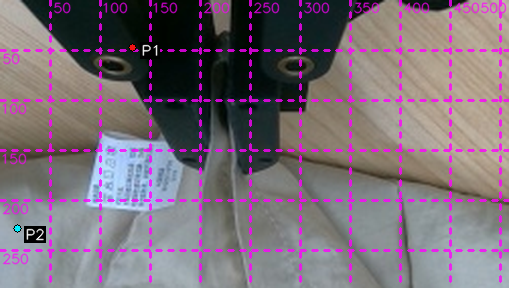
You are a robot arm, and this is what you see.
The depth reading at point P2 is 17 cm.
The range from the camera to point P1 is 7 cm.
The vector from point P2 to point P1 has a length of 13 cm.
